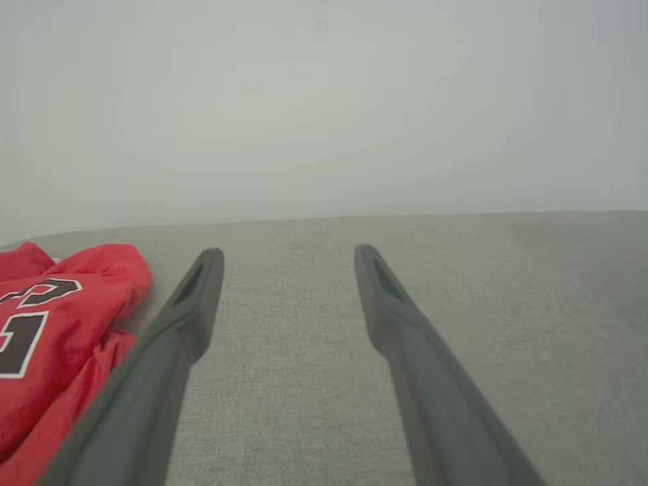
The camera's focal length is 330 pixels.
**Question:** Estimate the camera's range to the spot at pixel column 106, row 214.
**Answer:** It's roughly 58.3 cm from the lens.

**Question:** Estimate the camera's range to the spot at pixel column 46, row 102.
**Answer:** Depth: 47.6 cm.

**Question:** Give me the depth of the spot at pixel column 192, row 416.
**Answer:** Looks like 20.4 cm.

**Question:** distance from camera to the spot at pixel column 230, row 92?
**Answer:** 51.2 cm or so.

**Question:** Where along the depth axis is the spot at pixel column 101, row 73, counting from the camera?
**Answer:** The spot at pixel column 101, row 73 sits about 47.0 cm away.

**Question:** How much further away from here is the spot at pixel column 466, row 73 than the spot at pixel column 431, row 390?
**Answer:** By about 48.8 cm.

